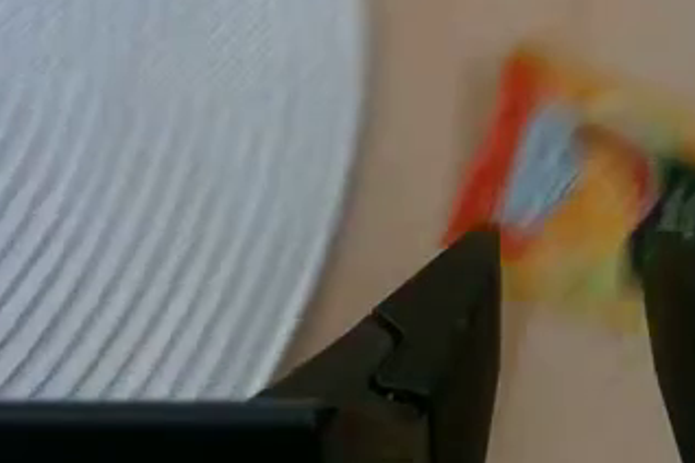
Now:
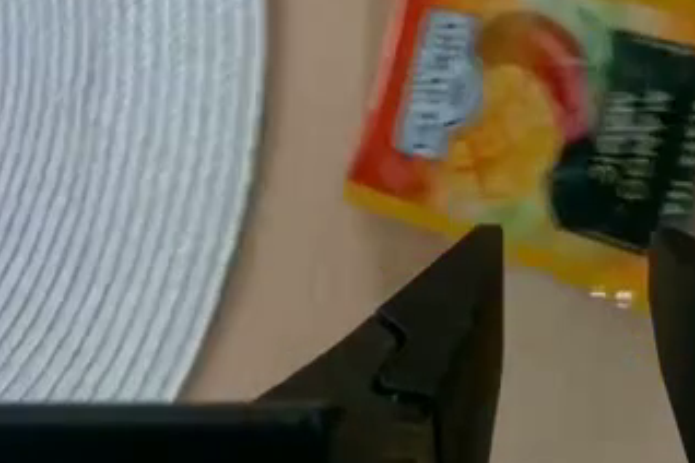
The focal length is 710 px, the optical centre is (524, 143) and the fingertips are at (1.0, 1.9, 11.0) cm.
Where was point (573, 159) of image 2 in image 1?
[638, 239]
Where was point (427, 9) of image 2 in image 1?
[525, 109]
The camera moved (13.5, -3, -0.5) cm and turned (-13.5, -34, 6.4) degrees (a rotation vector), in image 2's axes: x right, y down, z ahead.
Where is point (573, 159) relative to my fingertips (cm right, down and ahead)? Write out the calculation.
In image 1: (638, 239)
Lens distortion: small
Without the rotation = (638, 239) rotated by (13.5, 34, -6.4) degrees = (1193, 21)
Shift in x = 1193 - 573 = 620 px
Pixels from centre = 1193 - 524 = 669 px
Depth = (focal length × move right - pixels from centre × move ahead) / shift = (710 × 13.5 - 669 × (-0.5)) / 620 = (9585 - (-334.5)) / 620 = 9919.5 / 620 = 16.0 cm
Right of the camera = (x - centre x) × depth / focal length = (573 - 524) × 16.0 / 710 = 1.1 cm
Down from the camera = (y - centre y) × depth / focal length = (159 - 143) × 16.0 / 710 = 0.4 cm
From the fingertips = (right, down, depth) - fingertips = (1.1, 0.4, 16.0) - (1.0, 1.9, 11.0) = (0.1, -1.5, 5.0) cm
Between the fingers? no
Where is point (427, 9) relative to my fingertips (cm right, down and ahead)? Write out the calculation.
In image 1: (525, 109)
Lens distortion: small
Without the rotation = (525, 109) rotated by (13.5, 34, -6.4) degrees = (1001, -124)
Shift in x = 1001 - 427 = 574 px
Pixels from centre = 1001 - 524 = 477 px
Depth = (focal length × move right - pixels from centre × move ahead) / shift = (710 × 13.5 - 477 × (-0.5)) / 574 = (9585 - (-238.5)) / 574 = 9823.5 / 574 = 17.1 cm
Right of the camera = (x - centre x) × depth / focal length = (427 - 524) × 17.1 / 710 = -2.3 cm
Down from the camera = (y - centre y) × depth / focal length = (9 - 143) × 17.1 / 710 = -3.2 cm
From the fingertips = (right, down, depth) - fingertips = (-2.3, -3.2, 17.1) - (1.0, 1.9, 11.0) = (-3.3, -5.1, 6.1) cm
Between the fingers? no
